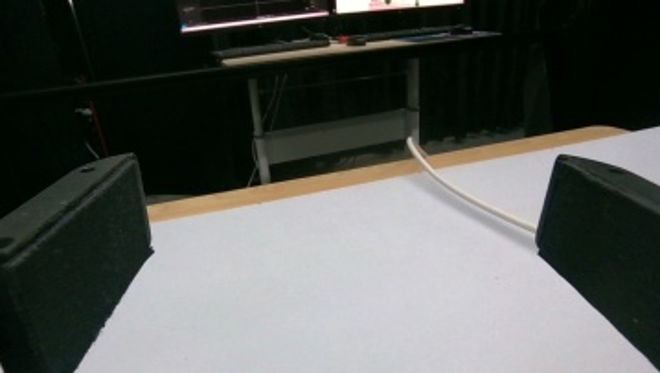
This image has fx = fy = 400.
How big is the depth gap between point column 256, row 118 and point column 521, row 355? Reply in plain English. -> By about 4.4 feet.
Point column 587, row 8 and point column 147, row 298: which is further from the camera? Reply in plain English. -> The more distant is point column 587, row 8.
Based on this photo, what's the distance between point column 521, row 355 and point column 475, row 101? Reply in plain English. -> About 9.0 feet apart.
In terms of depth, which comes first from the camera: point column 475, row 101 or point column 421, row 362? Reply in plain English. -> Point column 421, row 362 is nearer.
